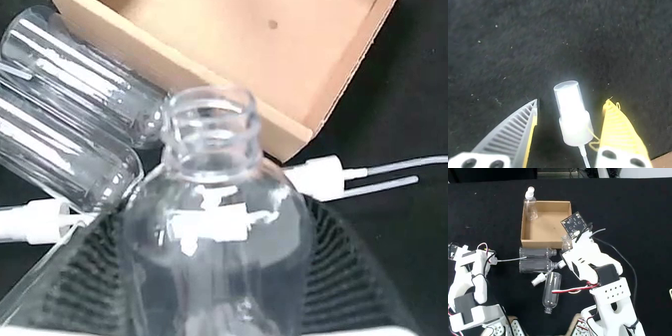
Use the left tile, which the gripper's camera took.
### I need to know which is nearer the camera, the spot at column 340, row 76 or the spot at column 259, row 22.
The spot at column 340, row 76.

### How far away from the viewer does the spot at column 331, row 182 sit? Roughly is fine.
10 in.

### Distance of the spot at column 78, row 17 from the lens? Roughly is fine.
9 in.

